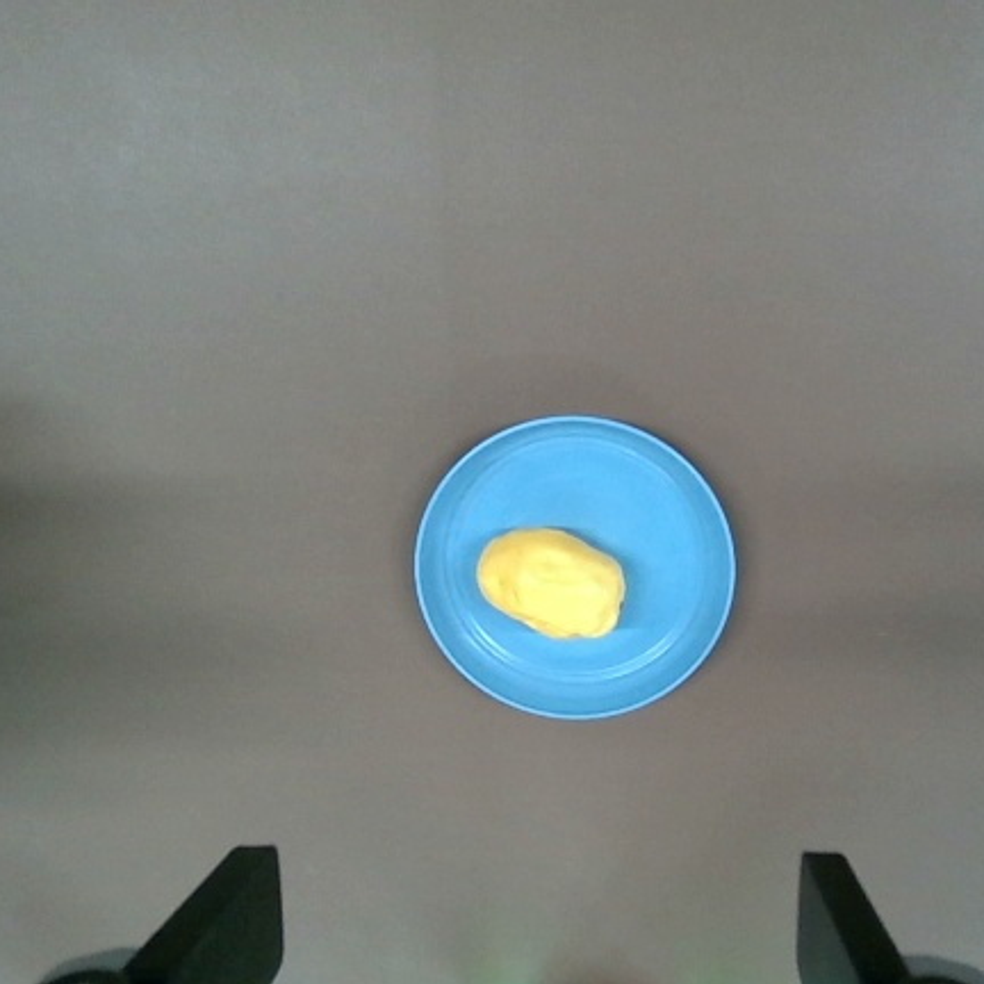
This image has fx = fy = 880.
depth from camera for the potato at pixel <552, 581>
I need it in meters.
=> 0.518 m
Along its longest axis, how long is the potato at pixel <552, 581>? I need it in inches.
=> 3.5 in
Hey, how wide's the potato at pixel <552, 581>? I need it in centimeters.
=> 6.1 cm
